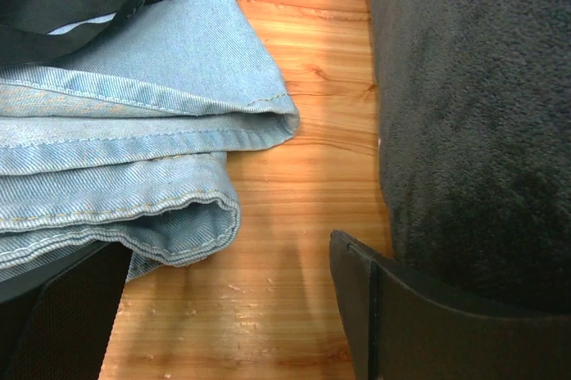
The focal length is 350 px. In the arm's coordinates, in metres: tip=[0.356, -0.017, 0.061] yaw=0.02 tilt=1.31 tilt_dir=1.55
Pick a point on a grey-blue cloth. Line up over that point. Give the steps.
Grey-blue cloth: at (61, 151)
Going straight down, the gripper lands at: (227, 246)
Gap right in the picture: about -0.067 m
Gap up in the picture: about 0.025 m
Picture right, in the arm's axes = (cos(yaw), sin(yaw)) = (cos(0.02), sin(0.02)) = (1.000, 0.020)
Picture up, in the arm's axes = (-sin(yaw), cos(yaw)) = (-0.020, 1.000)
Move = gap right * picture right + gap up * picture up = -0.067 * (1.000, 0.020) + 0.025 * (-0.020, 1.000) = (-0.068, 0.024) m
Target = tip + move = (0.356, -0.017) + (-0.068, 0.024) = (0.288, 0.007) m
Length of the move = sqrt((-0.068)^2 + 0.024^2) = 0.072 m
Lined up before the move (within 0.02 m)? 0.072 >= 0.02, so no
